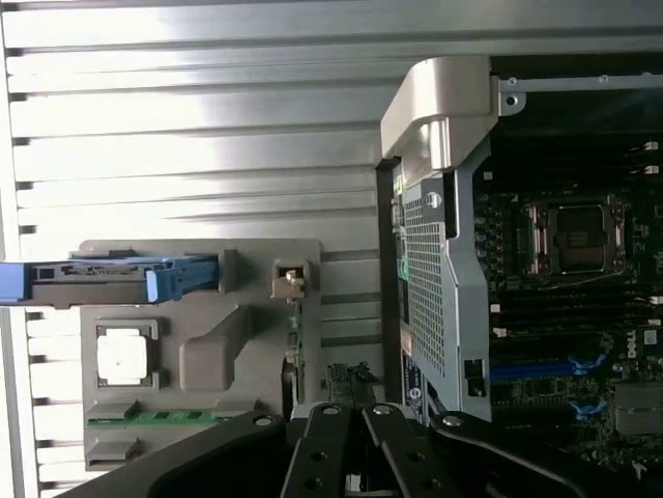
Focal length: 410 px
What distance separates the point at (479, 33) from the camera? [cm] 37.6 centimeters
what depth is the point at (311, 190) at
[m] 0.378 meters
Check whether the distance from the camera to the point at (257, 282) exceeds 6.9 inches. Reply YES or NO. YES
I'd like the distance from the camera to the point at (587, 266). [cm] 36.4 centimeters
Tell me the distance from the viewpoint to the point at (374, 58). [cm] 37.4 centimeters
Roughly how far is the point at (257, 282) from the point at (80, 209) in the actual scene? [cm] 17.8 centimeters
